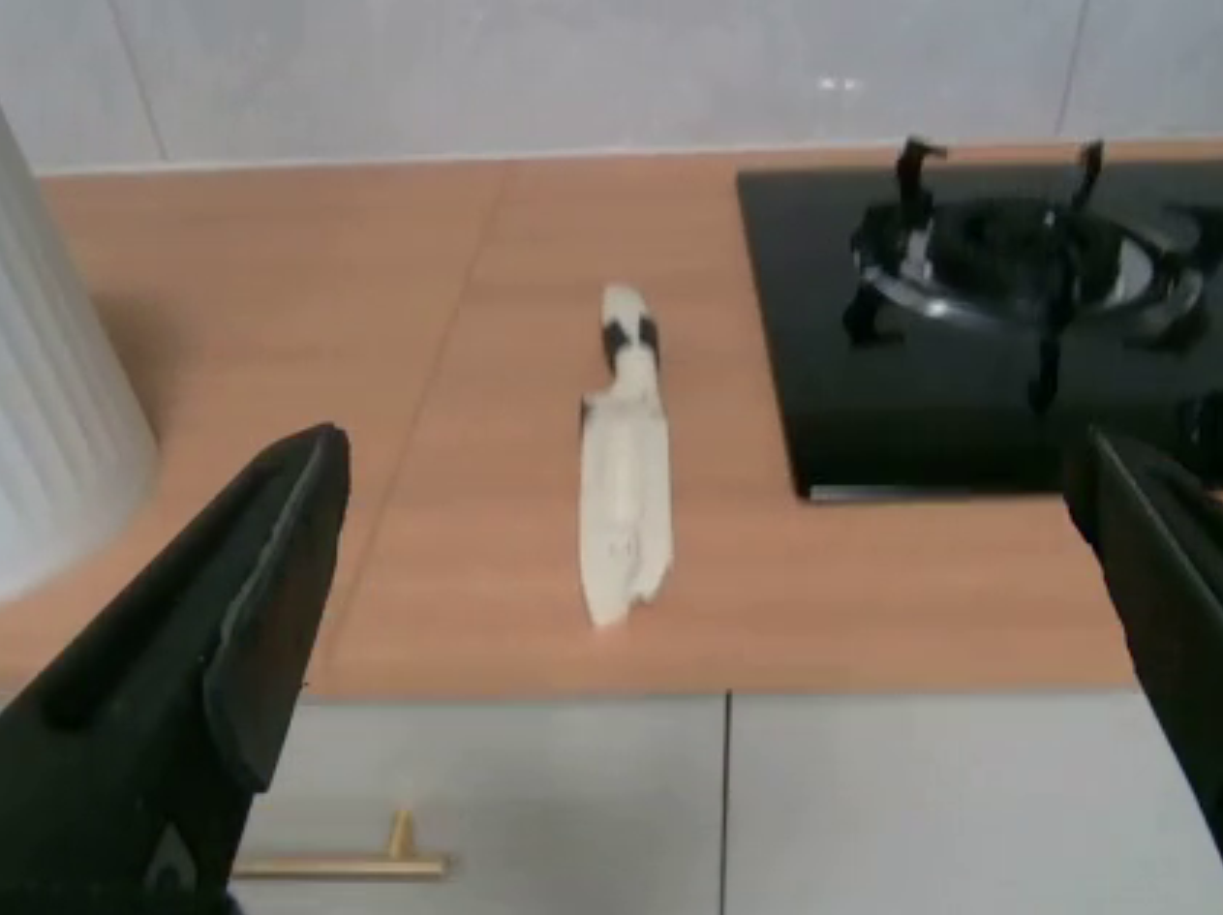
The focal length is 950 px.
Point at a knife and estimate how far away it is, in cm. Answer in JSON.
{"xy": [623, 413], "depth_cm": 46.1}
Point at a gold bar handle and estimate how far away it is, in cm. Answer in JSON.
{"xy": [402, 864], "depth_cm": 47.1}
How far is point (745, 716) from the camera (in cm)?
41.2
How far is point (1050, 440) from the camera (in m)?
0.448
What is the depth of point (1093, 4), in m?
0.767
